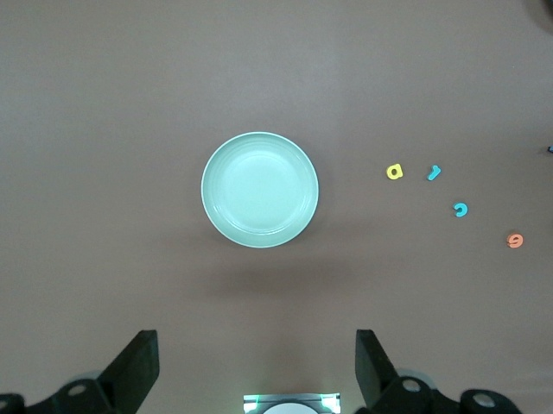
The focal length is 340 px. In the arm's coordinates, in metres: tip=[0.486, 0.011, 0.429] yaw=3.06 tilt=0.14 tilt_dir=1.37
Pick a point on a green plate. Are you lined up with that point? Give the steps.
Green plate: at (260, 191)
Where the gripper would land: (277, 190)
Offset right in the picture ≈ -0.029 m
Offset up in the picture ≈ 0.000 m
Picture right, in the arm's axes = (cos(yaw), sin(yaw)) = (cos(3.06), sin(3.06)) = (-0.997, 0.082)
Picture up, in the arm's axes = (-sin(yaw), cos(yaw)) = (-0.082, -0.997)
Move = offset right × picture right + offset up × picture up = -0.029 × (-0.997, 0.082) + 0.000 × (-0.082, -0.997) = (0.029, -0.002) m
Target = tip + move = (0.486, 0.011) + (0.029, -0.002) = (0.515, 0.009) m
Distance to move = √(0.029² + (-0.002)²) = 0.029 m
Lined up (within 0.02 m)? 0.029 ≥ 0.02, so no
